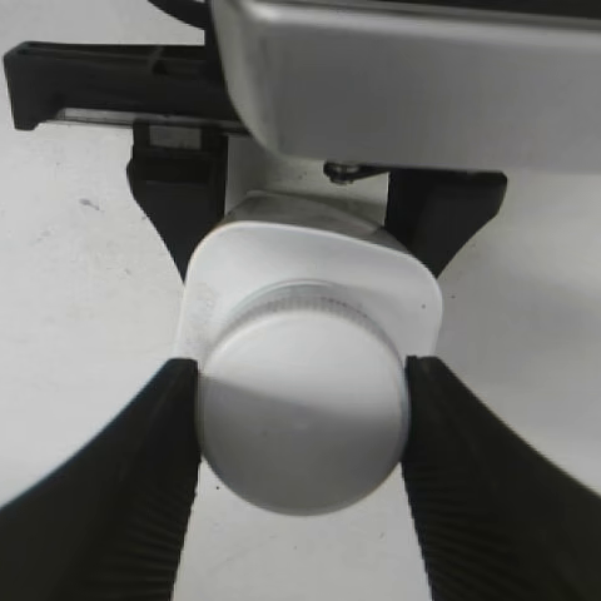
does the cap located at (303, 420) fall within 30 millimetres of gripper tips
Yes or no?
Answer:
yes
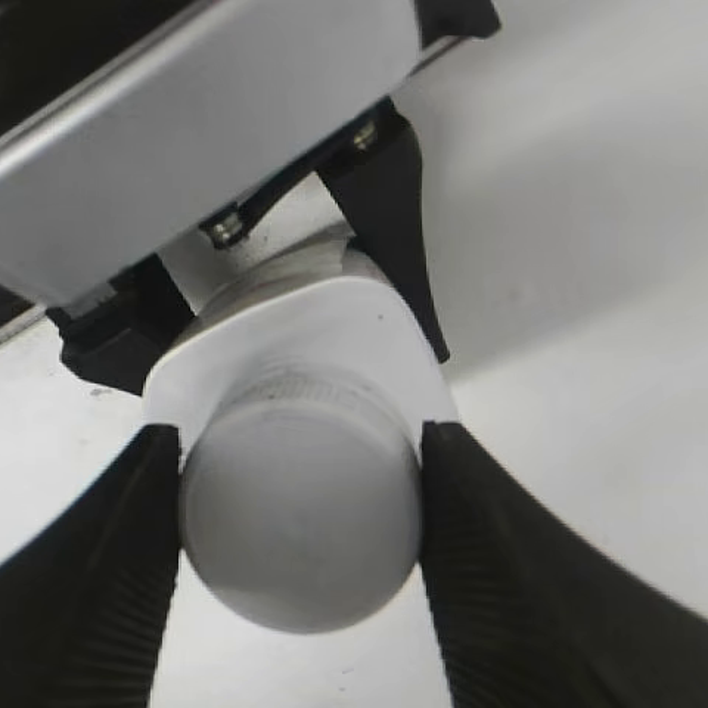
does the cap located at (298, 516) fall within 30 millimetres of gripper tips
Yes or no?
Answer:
yes
